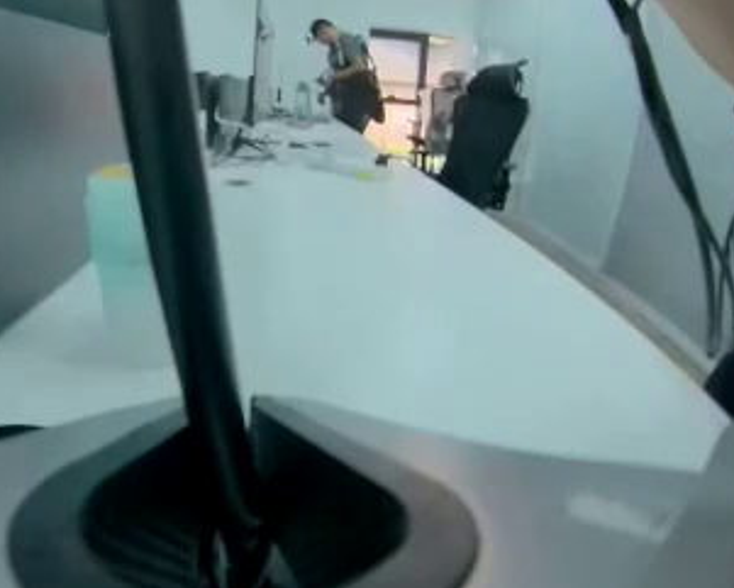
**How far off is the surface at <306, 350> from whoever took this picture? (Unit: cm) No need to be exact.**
29 cm, roughly.

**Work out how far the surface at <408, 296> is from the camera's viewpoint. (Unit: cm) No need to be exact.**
Approximately 40 cm.

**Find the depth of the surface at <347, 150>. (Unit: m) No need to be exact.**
It's about 1.35 m away.

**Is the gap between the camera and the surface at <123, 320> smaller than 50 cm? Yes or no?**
Yes.

